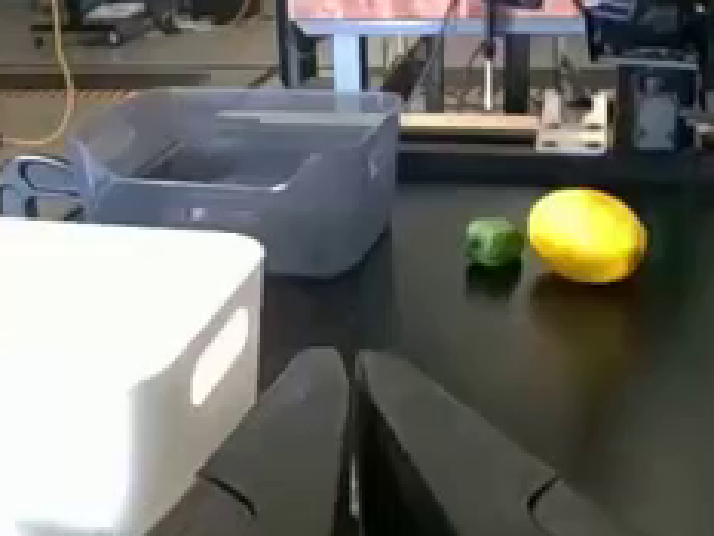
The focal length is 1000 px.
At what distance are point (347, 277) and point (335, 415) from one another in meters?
0.504

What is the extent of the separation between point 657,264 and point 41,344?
0.348m

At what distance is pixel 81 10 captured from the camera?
4668 millimetres

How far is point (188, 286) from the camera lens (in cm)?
44.3

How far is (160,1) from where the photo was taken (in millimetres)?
4774

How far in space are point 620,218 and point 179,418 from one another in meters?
0.305

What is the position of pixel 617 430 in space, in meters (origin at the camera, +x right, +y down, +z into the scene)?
(0.109, 0.068, 0.436)

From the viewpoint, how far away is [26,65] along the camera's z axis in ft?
14.834

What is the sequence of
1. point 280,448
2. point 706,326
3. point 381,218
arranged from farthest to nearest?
point 381,218 > point 706,326 > point 280,448

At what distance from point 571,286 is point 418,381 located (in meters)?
0.484

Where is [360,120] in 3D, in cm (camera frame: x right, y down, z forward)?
(0.1, -10.4, 70.2)

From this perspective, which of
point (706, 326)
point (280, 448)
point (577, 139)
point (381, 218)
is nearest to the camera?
point (280, 448)

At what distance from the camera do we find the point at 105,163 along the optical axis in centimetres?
65.1

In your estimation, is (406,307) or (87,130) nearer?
(406,307)

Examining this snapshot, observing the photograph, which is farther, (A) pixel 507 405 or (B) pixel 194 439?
(A) pixel 507 405

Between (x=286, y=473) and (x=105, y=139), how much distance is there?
0.616 metres

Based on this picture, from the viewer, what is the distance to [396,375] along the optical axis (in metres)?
0.098

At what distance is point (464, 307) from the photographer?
21.52 inches

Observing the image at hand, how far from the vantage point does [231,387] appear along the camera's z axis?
0.398 m

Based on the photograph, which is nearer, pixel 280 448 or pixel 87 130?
pixel 280 448

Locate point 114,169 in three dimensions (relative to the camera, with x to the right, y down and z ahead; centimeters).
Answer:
(-16.6, -6.7, 66.4)

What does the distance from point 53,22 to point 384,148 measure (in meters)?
4.244

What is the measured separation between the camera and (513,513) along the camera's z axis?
71 millimetres
